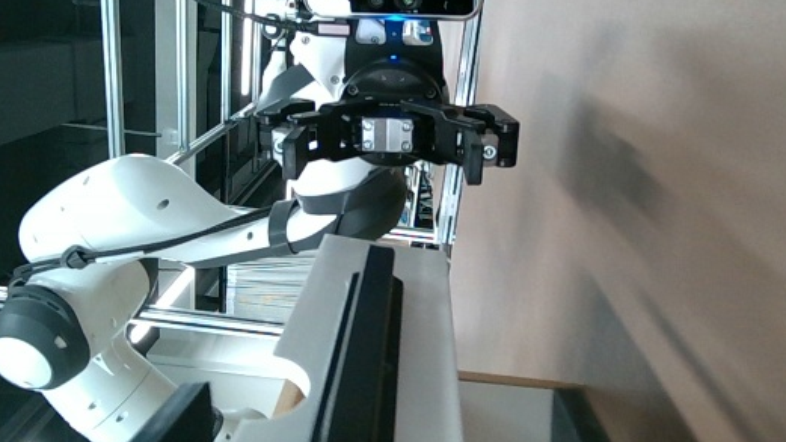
Which way and how far, on each of its three axes, should the hand travel to reach the handle at (x=361, y=426)? In m, please.
Answer: Left: 0.009 metres, down: 0.016 metres, forward: 0.014 metres.
